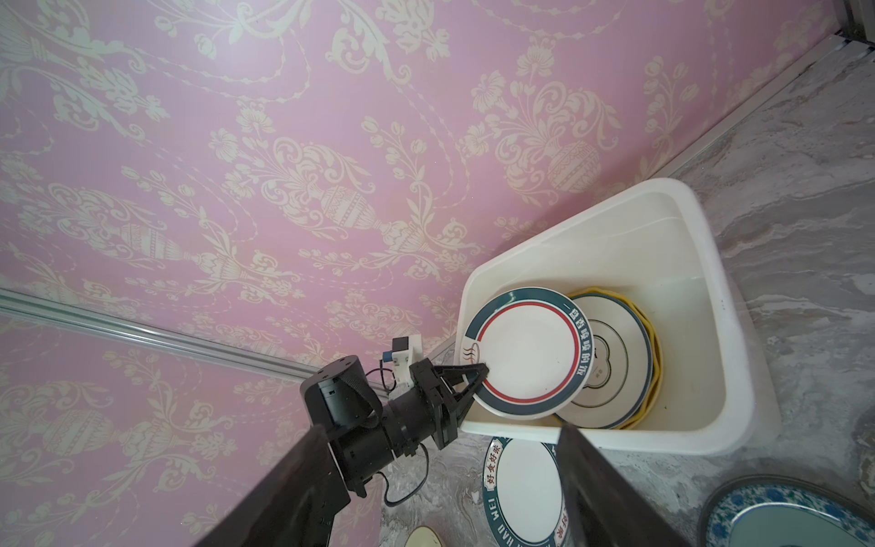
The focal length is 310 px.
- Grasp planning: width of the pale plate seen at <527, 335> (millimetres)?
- approximately 139mm
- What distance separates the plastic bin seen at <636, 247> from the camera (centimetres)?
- approximately 37.8cm
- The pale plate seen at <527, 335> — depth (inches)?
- approximately 16.8in
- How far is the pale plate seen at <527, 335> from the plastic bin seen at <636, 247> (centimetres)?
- approximately 17.0cm
